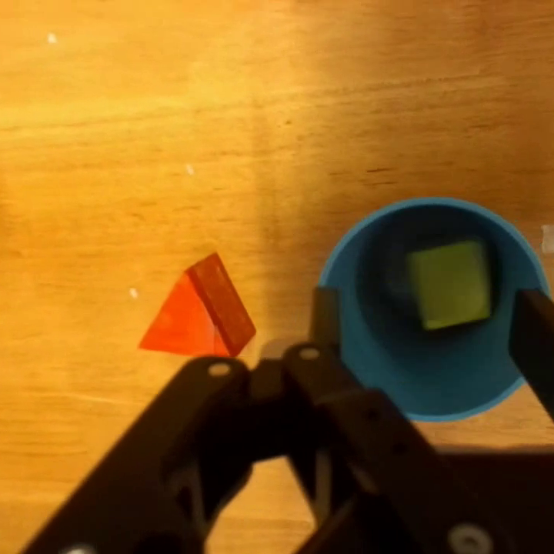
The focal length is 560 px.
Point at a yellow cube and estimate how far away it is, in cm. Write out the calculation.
Position in the image: (452, 285)
Opposite edges: (443, 245), (459, 324)
Size in pixels = √((459 - 443)² + (324 - 245)²) = 81 px
True size ≈ 3.6 cm
Depth = focal length × true size / size in pixels = 560 × 3.6 / 81 = 24.9 cm
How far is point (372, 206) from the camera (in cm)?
26.9
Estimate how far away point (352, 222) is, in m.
0.272
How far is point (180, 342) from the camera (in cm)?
25.5
